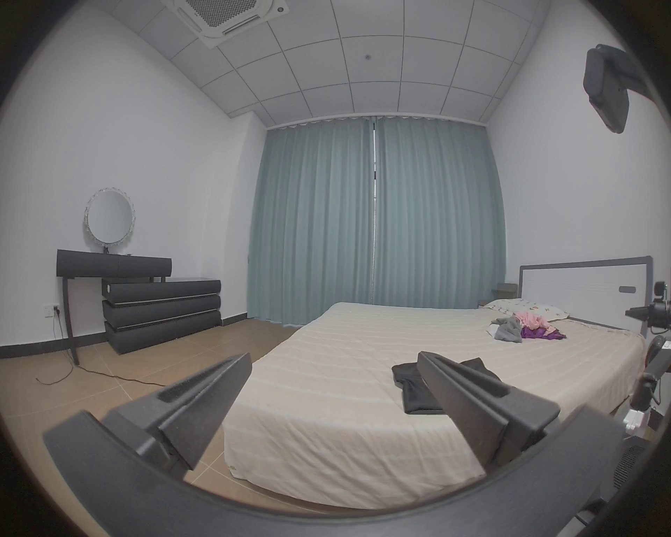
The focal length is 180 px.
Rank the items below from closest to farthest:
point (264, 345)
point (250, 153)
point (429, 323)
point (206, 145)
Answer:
point (429, 323)
point (264, 345)
point (206, 145)
point (250, 153)

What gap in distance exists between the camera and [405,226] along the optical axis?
6.422 ft

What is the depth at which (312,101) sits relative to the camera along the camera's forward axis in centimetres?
185.2

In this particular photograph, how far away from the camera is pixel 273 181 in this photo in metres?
2.325

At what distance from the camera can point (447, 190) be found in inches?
73.19

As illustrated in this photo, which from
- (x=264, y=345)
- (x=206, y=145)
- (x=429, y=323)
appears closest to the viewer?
(x=429, y=323)

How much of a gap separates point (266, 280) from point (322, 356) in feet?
6.290

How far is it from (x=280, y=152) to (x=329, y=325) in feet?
8.329

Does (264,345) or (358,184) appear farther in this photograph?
(358,184)

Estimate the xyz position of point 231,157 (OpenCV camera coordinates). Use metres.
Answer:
(-1.353, -1.457, 1.954)

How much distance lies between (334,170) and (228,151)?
1485 millimetres

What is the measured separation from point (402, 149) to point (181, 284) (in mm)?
2918

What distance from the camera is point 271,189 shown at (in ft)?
7.628

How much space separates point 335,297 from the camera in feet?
6.909

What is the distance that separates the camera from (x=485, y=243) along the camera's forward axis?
5.779 ft

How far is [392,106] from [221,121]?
2.378 metres

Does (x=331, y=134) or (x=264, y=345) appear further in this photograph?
(x=331, y=134)

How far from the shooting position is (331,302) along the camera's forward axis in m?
2.116

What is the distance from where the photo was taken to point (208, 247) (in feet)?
6.418

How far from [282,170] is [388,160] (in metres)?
1.432

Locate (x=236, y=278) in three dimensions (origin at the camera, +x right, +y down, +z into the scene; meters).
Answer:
(-1.261, 0.126, 2.139)

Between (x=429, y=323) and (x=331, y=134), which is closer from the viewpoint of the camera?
(x=429, y=323)

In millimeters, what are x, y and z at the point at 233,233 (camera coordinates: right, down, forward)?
(-1258, -437, 2055)
